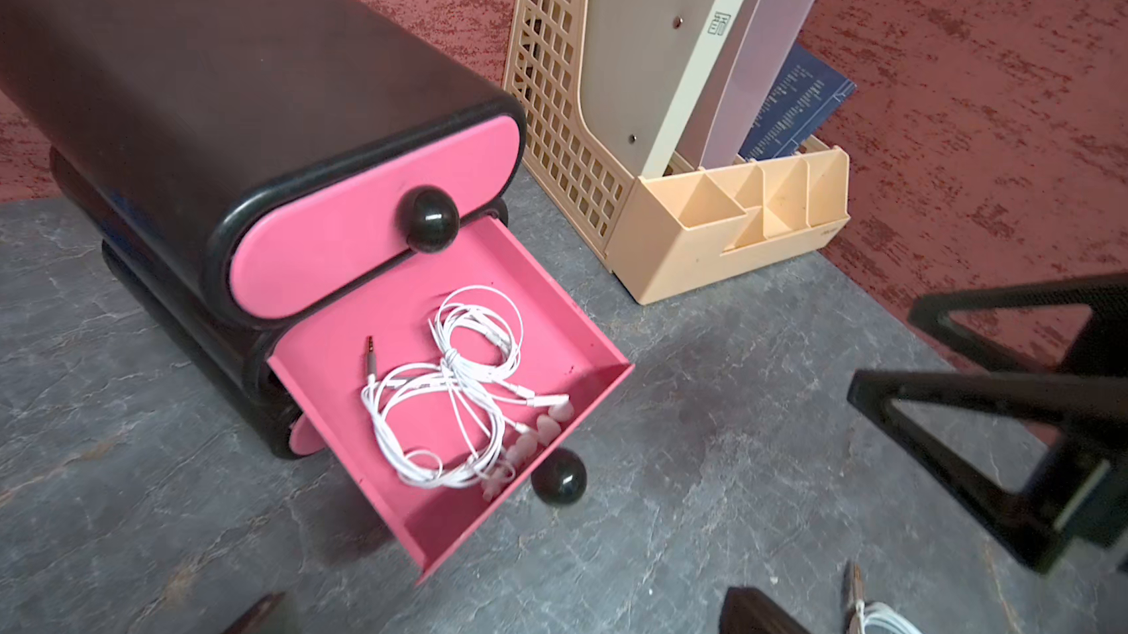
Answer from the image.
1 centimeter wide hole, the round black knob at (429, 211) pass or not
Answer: no
